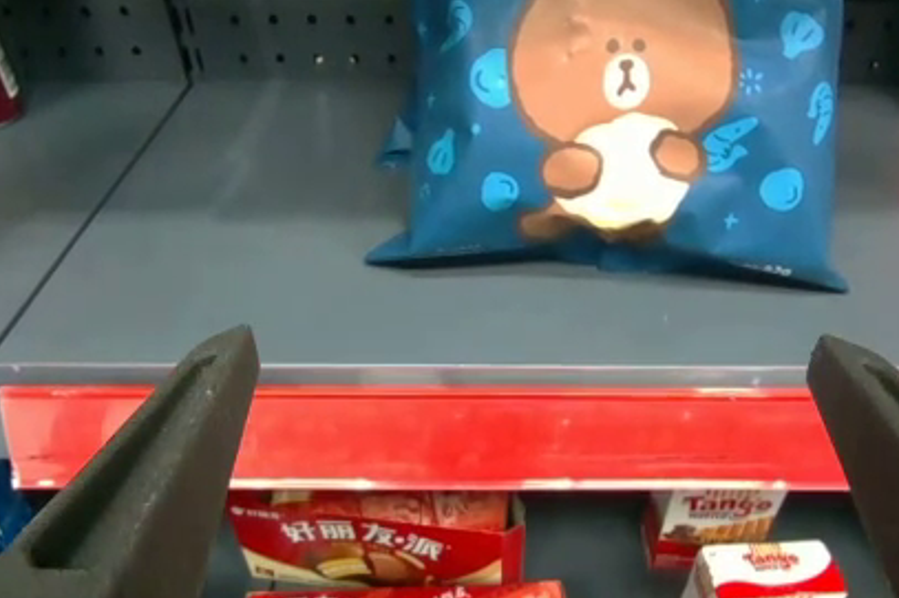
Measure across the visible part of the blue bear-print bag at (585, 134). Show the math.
Physical span ≈ 17.3 cm
Opposite edges: (407, 134), (833, 134)
Span in the image = 833 - 407 = 426 px
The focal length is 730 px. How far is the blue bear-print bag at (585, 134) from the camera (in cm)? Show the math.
Distance = focal length · physical span / span in the image = 730 · 17.3 / 426 = 29.6 cm
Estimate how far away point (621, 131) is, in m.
0.273
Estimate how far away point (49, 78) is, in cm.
48.8
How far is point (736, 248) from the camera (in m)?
0.289
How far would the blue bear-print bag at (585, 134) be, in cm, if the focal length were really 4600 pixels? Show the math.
Distance = focal length · physical span / span in the image = 4600 · 17.3 / 426 = 186.8 cm
